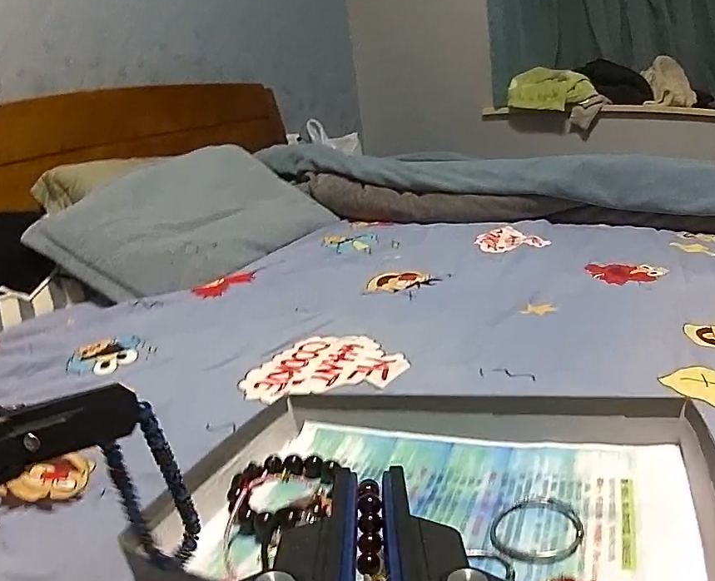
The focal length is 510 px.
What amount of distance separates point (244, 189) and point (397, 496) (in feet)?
3.985

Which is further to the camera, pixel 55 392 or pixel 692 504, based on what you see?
pixel 55 392

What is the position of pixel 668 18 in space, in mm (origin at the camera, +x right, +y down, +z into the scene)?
(1605, -1507, 2064)

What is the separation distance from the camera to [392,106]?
2461 millimetres

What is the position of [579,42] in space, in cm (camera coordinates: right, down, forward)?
(117.6, -138.3, 236.5)

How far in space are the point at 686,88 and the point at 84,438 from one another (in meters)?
2.525

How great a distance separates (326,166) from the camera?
1.425 meters

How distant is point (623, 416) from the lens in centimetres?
28.2

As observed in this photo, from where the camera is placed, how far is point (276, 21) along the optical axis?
1.989 meters

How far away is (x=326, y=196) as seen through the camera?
1.394 metres

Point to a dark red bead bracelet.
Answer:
(369, 548)

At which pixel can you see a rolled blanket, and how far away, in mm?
(621, 182), 1016 mm

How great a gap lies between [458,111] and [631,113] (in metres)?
0.803

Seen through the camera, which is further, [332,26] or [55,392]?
[332,26]

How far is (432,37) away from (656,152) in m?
1.150

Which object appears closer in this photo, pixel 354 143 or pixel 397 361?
pixel 397 361

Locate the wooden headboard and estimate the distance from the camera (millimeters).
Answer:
[38,141], 1136 millimeters

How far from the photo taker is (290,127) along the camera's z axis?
2.097 m

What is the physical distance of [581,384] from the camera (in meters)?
0.381

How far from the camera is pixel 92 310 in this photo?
0.777m
